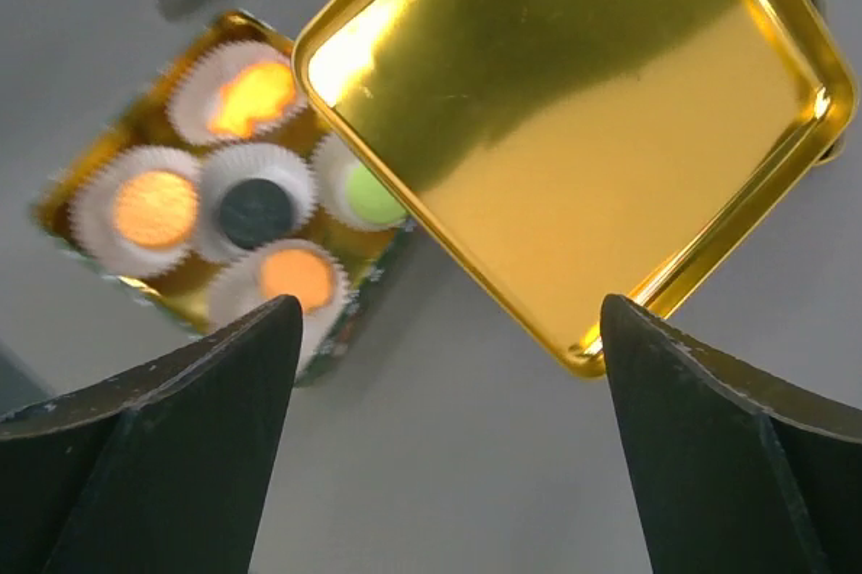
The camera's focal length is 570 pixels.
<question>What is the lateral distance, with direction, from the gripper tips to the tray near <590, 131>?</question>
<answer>Looks like 2.1 inches right.</answer>
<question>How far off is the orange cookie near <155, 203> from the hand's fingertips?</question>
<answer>Distance is 10.1 inches.</answer>
